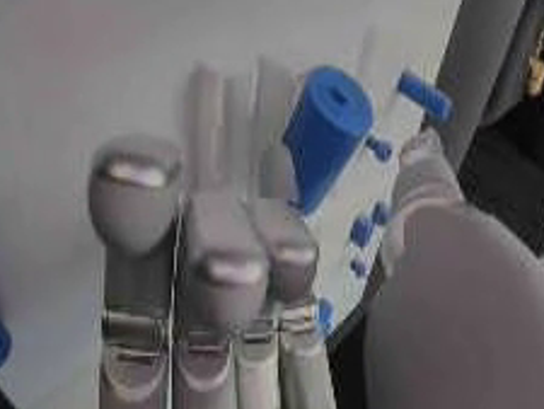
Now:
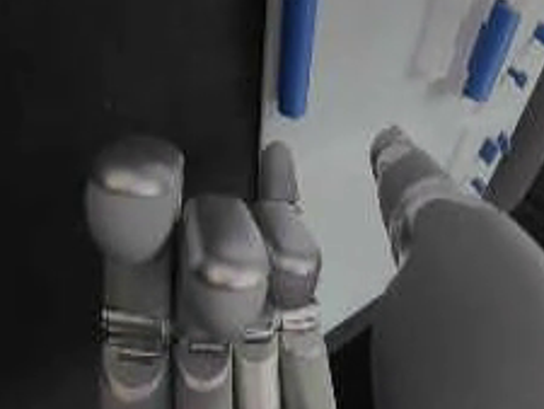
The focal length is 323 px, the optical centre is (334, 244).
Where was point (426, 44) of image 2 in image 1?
[208, 173]
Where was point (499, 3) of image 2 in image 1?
[307, 87]
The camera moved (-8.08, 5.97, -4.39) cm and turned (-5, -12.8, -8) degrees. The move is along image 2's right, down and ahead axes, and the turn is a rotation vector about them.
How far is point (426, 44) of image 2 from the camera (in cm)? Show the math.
Match in image 1: (208, 173)
Lens distortion: too large to triangulate
Depth by eye ~ 19.1 cm
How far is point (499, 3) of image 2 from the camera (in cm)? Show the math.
Match in image 1: (307, 87)
Lens distortion: too large to triangulate
Depth by eye ~ 17.2 cm
